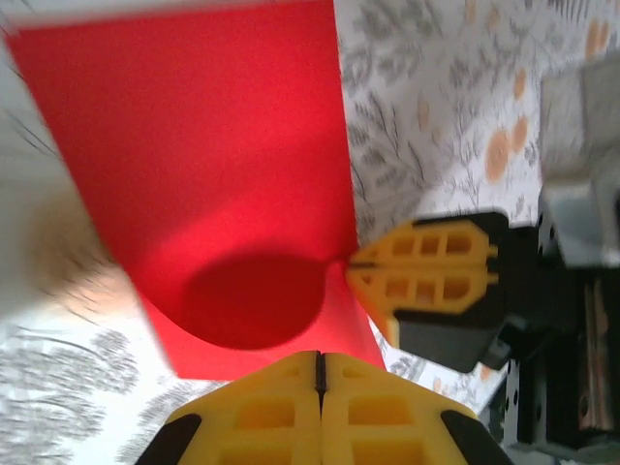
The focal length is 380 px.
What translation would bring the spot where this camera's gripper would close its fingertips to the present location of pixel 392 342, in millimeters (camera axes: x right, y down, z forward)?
(32, 13, 69)

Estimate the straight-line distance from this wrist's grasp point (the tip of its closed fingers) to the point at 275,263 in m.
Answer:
0.061

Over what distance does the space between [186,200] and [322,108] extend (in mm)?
65

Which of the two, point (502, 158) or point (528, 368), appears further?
point (502, 158)

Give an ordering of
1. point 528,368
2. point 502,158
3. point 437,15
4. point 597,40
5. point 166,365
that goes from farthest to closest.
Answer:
1. point 597,40
2. point 502,158
3. point 437,15
4. point 528,368
5. point 166,365

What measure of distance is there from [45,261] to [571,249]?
0.437 feet

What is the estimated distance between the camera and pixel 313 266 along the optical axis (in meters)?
0.162

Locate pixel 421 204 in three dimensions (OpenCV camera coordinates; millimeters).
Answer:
(62, -16, 216)

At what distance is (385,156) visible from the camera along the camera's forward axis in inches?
7.23

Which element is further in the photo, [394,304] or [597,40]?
[597,40]

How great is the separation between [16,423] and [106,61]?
99 mm

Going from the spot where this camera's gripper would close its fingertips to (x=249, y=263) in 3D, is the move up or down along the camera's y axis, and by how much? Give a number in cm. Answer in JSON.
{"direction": "up", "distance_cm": 2.3}

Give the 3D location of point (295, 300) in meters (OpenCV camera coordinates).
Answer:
(-0.007, 0.028, 0.155)

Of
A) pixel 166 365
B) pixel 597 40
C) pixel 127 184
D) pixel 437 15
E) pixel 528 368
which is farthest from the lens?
pixel 597 40

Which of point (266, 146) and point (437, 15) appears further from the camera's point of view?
point (437, 15)

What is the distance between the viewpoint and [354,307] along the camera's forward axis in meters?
0.182

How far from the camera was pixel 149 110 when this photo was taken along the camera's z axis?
0.106m

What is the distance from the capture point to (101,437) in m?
0.116

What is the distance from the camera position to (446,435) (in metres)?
0.056

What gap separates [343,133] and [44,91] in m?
0.104

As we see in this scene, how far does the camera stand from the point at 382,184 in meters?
0.187

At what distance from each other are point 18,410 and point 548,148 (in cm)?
14.8

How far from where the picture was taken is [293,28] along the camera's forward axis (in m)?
0.131

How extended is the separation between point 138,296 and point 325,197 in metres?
0.081

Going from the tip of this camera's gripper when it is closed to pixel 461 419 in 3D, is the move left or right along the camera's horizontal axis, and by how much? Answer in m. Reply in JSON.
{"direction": "right", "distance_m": 0.022}

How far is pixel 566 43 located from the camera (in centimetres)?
32.3

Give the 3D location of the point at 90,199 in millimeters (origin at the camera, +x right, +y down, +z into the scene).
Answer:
(-60, -9, 101)
